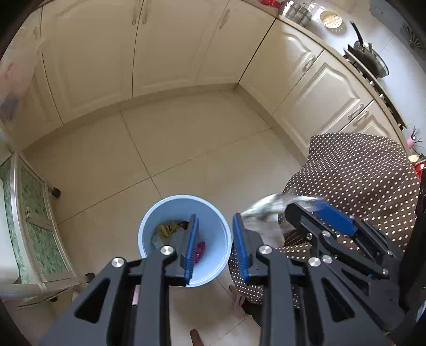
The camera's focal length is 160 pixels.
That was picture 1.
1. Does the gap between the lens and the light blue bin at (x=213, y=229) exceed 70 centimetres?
no
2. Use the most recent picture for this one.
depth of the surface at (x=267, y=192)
87.7 centimetres
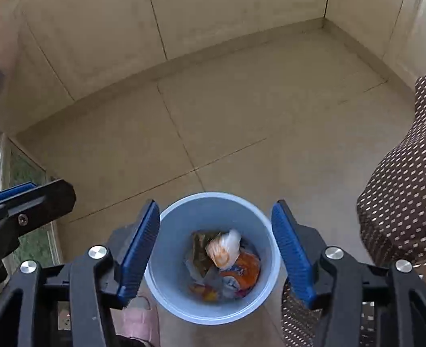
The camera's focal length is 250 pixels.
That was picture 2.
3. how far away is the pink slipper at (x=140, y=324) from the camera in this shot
53.7 centimetres
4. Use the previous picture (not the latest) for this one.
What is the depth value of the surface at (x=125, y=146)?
70.8 centimetres
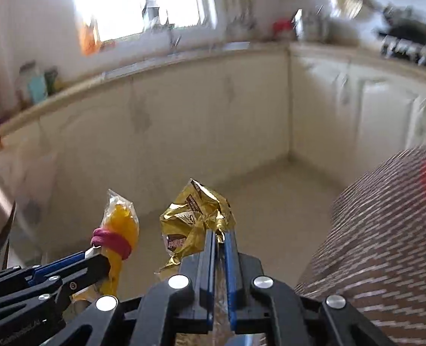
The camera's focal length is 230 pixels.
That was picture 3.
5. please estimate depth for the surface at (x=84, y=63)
116.0 centimetres
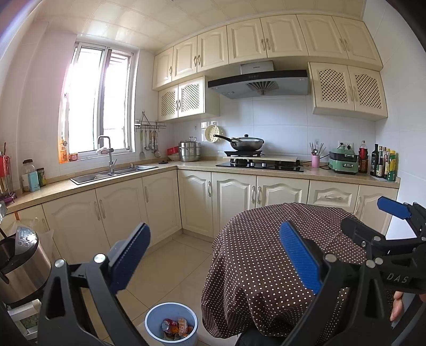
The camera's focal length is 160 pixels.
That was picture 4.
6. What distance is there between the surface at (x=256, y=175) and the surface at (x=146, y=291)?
121.4 centimetres
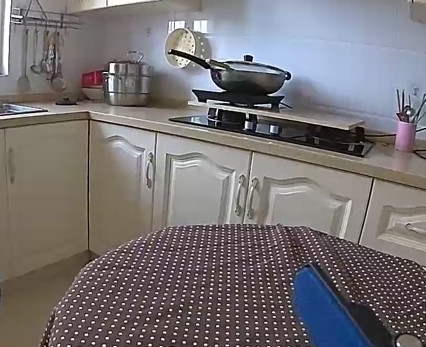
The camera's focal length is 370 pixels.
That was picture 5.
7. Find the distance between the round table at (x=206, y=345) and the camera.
37.3 centimetres
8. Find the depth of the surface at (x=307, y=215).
113.0 centimetres
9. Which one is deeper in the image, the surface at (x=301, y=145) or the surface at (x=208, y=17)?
the surface at (x=208, y=17)
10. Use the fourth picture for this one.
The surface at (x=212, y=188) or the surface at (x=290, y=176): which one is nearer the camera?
the surface at (x=290, y=176)
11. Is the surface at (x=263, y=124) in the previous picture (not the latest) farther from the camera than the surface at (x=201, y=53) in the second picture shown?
yes
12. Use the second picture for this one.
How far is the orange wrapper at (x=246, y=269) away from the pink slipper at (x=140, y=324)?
30.9 centimetres
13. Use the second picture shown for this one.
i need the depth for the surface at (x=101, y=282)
7.1 centimetres
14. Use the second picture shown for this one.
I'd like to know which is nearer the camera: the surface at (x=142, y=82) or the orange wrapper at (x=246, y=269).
the orange wrapper at (x=246, y=269)
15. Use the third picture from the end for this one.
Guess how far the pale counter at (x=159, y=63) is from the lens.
90.2 centimetres
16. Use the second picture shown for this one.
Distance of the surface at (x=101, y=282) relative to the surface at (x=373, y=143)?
94.1 centimetres
